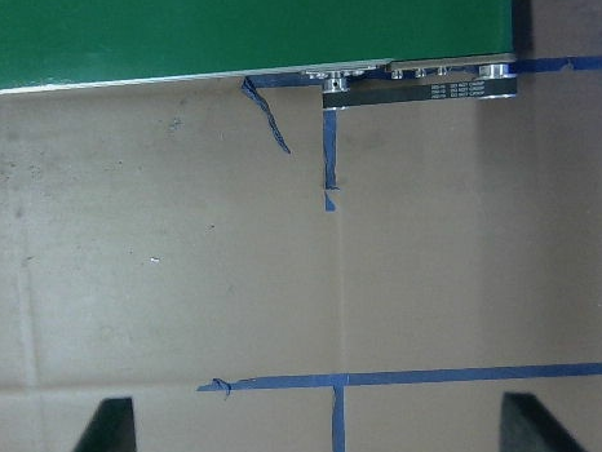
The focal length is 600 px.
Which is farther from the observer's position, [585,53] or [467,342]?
[467,342]

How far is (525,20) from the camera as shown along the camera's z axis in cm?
44.4

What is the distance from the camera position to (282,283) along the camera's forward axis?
1.561 ft

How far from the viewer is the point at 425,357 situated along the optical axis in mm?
490

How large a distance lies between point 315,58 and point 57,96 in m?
0.206

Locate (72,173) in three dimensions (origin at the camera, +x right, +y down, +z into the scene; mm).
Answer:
(-176, -40, 454)

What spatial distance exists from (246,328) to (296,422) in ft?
0.292

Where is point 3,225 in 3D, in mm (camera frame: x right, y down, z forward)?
(-233, 0, 460)

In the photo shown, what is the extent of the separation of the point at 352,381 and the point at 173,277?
0.165 m

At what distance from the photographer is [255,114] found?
1.477ft

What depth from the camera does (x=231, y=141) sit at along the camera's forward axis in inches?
17.85

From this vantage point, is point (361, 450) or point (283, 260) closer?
point (283, 260)

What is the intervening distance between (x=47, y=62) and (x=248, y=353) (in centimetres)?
26.4

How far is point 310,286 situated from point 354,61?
0.601 ft

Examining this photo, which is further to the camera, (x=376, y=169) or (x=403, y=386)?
(x=403, y=386)

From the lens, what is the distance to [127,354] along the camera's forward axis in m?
0.483

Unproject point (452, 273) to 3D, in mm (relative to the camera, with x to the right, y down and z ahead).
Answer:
(118, 36, 478)

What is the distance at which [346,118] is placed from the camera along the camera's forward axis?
17.84 inches

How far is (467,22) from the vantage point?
37.5 cm

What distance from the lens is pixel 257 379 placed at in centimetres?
49.0

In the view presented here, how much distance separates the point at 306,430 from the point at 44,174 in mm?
292
